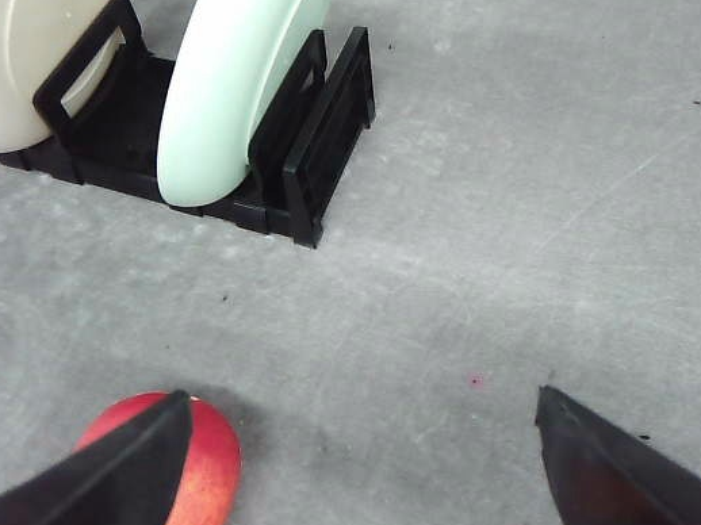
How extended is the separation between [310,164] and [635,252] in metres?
0.20

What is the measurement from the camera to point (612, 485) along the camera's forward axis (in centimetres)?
9.3

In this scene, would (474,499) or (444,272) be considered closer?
(474,499)

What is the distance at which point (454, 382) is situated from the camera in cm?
34.2

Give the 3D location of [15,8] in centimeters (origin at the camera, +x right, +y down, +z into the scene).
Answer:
(-17.5, -13.3, 32.5)

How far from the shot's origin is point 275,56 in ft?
0.95

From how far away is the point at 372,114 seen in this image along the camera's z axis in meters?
0.44

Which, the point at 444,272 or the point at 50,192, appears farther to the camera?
the point at 50,192

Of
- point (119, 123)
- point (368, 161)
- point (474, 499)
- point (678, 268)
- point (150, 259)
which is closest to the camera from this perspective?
point (474, 499)

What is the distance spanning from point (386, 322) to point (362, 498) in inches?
3.93

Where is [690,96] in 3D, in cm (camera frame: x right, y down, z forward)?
(24.1, -11.8, 43.1)

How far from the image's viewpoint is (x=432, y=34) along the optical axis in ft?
1.60

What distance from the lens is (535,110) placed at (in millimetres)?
438

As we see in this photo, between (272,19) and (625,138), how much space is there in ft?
0.88

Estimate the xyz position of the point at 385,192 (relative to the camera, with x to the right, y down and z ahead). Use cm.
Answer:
(2.3, -4.7, 41.3)

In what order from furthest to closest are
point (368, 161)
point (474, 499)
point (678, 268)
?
point (368, 161) > point (678, 268) > point (474, 499)

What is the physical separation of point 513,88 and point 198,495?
0.35 meters

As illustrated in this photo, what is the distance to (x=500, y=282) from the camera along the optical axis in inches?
14.62

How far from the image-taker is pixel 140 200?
42.8 centimetres

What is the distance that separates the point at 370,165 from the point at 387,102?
62 millimetres

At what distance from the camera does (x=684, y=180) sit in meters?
0.40

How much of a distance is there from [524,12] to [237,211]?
287 mm

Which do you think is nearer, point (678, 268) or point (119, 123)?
point (678, 268)
